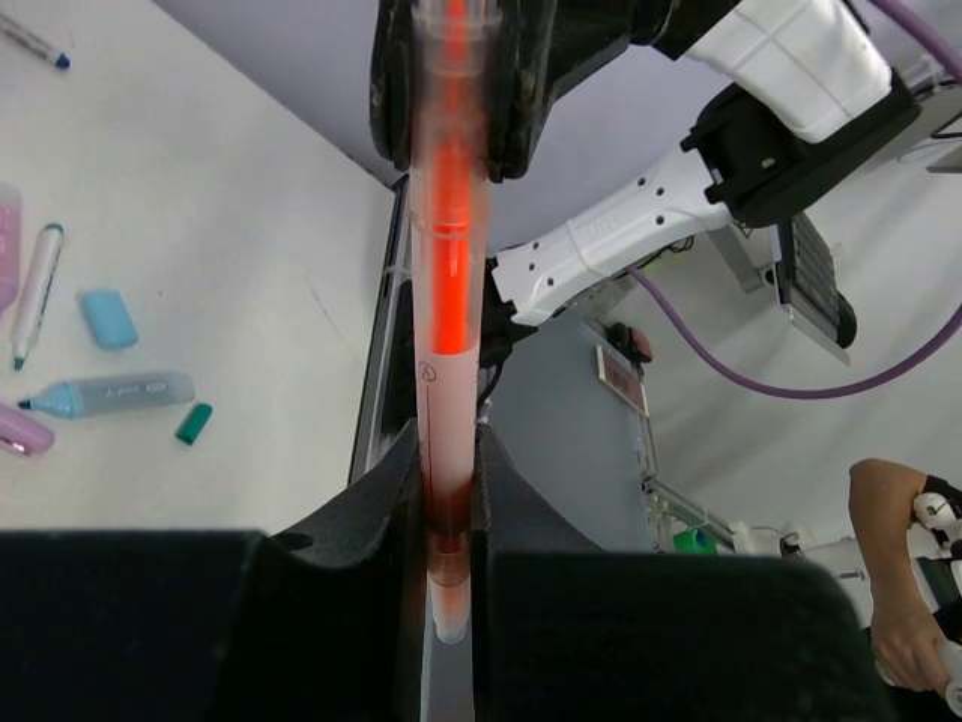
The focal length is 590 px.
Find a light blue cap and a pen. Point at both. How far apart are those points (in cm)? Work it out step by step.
Light blue cap: at (105, 309), depth ≈ 40.0 cm
Pen: at (27, 322), depth ≈ 36.4 cm
Offset in the image plane ≈ 2.9 cm
Depth offset = 40.0 - 36.4 = 3.6 cm
Distance = sqrt(offset in the image plane^2 + depth offset^2) = sqrt(2.9^2 + 3.6^2) = 4.6 cm
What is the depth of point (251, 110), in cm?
61.3
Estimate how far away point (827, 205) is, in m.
0.922
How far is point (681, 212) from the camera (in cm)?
43.8
